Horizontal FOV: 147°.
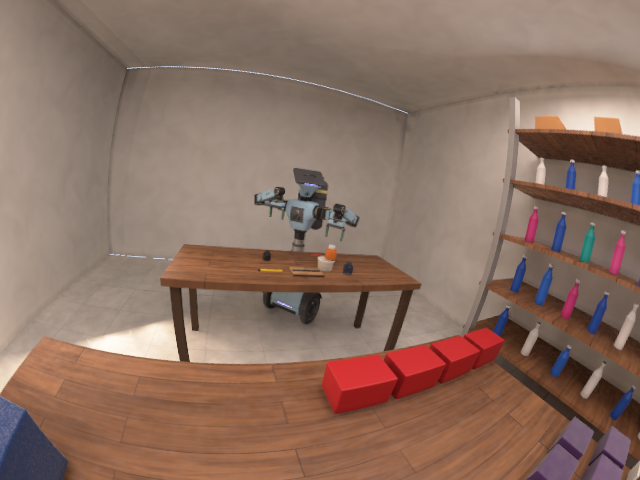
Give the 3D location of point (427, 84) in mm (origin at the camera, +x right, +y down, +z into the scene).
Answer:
(1413, -2045, 2630)

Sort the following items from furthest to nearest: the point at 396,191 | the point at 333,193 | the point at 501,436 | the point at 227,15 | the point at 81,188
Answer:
the point at 396,191
the point at 333,193
the point at 81,188
the point at 227,15
the point at 501,436

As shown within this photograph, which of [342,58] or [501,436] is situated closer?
[501,436]

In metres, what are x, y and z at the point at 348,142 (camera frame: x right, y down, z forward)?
(0.465, -1.590, 3.845)

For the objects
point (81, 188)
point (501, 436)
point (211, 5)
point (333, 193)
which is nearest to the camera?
point (501, 436)

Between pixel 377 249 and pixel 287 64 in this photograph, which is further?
pixel 377 249

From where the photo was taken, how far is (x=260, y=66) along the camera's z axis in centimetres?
285.8

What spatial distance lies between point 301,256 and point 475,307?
1.594m

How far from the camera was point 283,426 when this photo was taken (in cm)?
74.9

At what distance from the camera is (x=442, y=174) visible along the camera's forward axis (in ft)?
10.662

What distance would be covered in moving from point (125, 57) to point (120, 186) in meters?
1.954

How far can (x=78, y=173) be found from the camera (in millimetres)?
1965

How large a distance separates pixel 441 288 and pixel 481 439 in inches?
106.55

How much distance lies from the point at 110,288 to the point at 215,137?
250.1 cm

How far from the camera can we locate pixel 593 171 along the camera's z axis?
1207 millimetres

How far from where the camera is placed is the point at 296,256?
2027 mm

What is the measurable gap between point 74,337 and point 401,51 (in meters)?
4.170

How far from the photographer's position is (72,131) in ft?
5.382

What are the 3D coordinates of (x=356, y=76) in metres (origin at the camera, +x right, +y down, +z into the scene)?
(0.502, -2.247, 2.901)

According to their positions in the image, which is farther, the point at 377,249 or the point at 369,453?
the point at 377,249

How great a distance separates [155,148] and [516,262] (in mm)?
4878

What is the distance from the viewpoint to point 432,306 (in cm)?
325.4

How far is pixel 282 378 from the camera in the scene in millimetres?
1014
